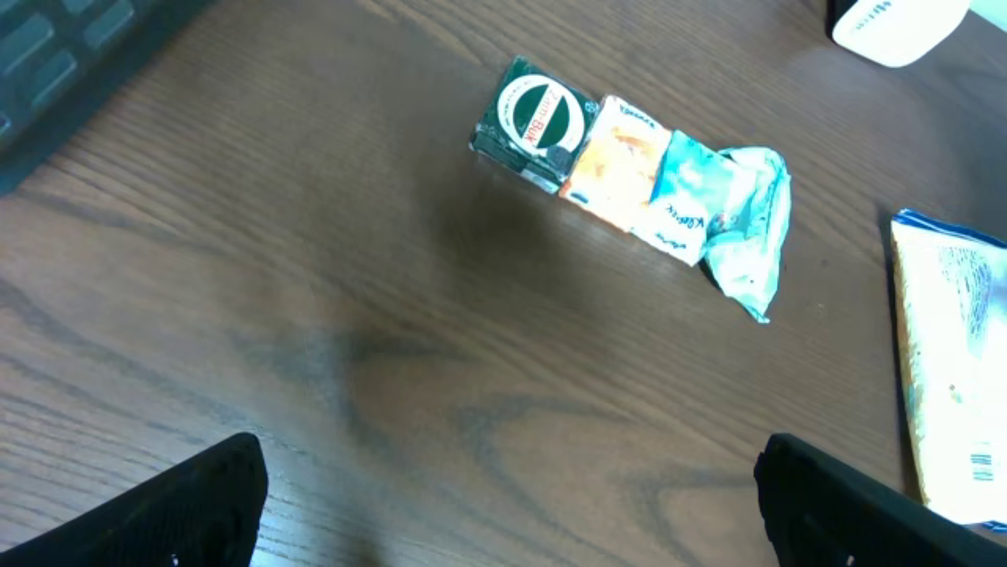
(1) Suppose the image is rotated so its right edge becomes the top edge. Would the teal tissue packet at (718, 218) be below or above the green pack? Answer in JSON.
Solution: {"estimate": "above"}
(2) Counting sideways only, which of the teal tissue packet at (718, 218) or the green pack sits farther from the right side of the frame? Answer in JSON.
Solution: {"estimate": "the green pack"}
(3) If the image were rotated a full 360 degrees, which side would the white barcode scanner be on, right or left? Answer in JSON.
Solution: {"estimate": "right"}
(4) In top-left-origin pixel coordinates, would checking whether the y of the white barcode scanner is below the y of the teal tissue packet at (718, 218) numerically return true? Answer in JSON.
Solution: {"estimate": "yes"}
